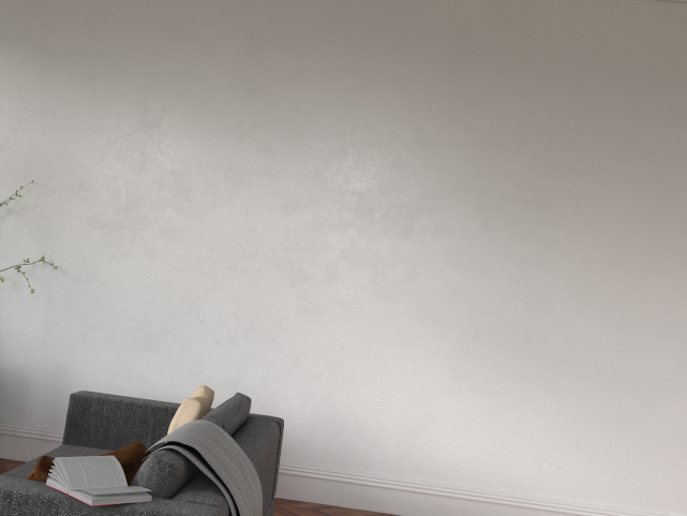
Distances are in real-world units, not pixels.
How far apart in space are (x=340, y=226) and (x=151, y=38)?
189cm

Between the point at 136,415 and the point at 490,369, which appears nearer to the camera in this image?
the point at 136,415

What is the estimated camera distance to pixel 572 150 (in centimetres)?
652

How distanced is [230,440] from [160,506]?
98cm

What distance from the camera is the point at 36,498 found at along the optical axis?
2.96 meters

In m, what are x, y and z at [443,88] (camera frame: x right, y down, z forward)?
(0.68, -1.17, 6.56)

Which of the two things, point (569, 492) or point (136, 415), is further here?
point (569, 492)

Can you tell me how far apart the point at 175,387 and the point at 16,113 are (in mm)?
2249

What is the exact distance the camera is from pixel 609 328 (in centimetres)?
647

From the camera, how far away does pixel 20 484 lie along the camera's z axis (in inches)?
119

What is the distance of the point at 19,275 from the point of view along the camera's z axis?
6.55 m

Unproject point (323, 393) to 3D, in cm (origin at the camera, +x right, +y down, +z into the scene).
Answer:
(-14, 91, 648)

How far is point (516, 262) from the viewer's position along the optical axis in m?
6.50

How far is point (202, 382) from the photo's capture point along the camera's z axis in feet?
21.3

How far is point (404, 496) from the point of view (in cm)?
642

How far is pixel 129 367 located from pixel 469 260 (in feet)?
8.03

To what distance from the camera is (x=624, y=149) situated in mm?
6520

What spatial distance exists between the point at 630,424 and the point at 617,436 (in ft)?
0.38

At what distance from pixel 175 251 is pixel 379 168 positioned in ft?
5.01

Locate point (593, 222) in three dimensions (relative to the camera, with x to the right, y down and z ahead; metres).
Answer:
(1.68, -0.24, 6.50)

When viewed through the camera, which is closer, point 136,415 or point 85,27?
point 136,415
